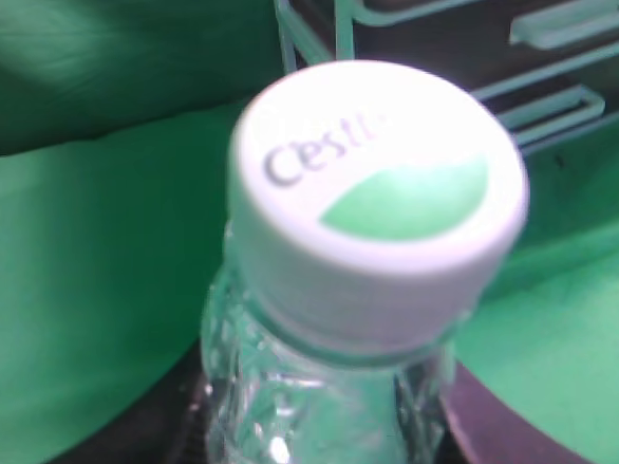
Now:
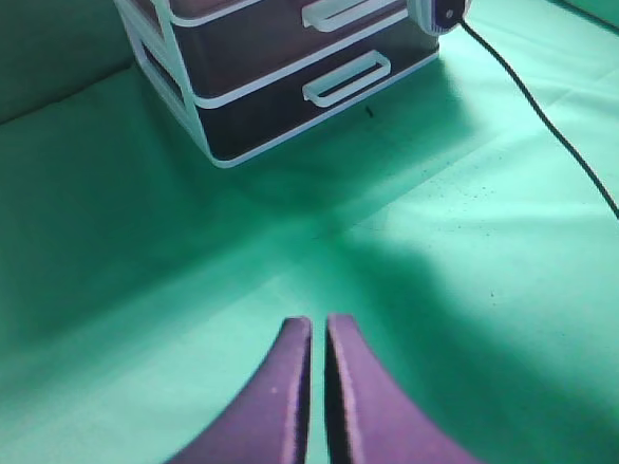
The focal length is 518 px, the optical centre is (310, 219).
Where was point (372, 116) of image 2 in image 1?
[562, 167]
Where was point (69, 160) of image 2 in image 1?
[203, 172]
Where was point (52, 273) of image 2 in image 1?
[162, 290]
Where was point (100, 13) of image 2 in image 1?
[263, 24]
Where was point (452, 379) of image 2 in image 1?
out of view
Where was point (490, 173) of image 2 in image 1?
out of view
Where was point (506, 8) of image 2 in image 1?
out of view
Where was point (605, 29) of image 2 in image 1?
out of view
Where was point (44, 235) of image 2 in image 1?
[163, 247]
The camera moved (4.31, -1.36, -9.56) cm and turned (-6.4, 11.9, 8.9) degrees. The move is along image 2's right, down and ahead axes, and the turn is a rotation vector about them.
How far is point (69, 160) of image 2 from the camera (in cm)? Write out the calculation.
Match in image 1: (203, 172)
Lens distortion: small
Without the rotation = (203, 172) rotated by (6.4, -11.9, -8.9) degrees = (70, 135)
Parallax in y = 135 − 160 = -25 px
Pixels from centre = 135 − 219 = -84 px
Depth = (focal length × move down − pixels from centre × move ahead) ÷ parallax = (518 × (-1.36) − (-84) × (-9.56)) ÷ (-25) = (-704.48 − 803.04) ÷ (-25) = -1507.52 ÷ (-25) = 60.3 cm
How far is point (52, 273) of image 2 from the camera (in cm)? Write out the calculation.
Match in image 1: (162, 290)
Lens distortion: small
Without the rotation = (162, 290) rotated by (6.4, -11.9, -8.9) degrees = (49, 268)
Parallax in y = 268 − 273 = -5 px, too small to triangulate
Estimated depth ≈ 51.7 cm
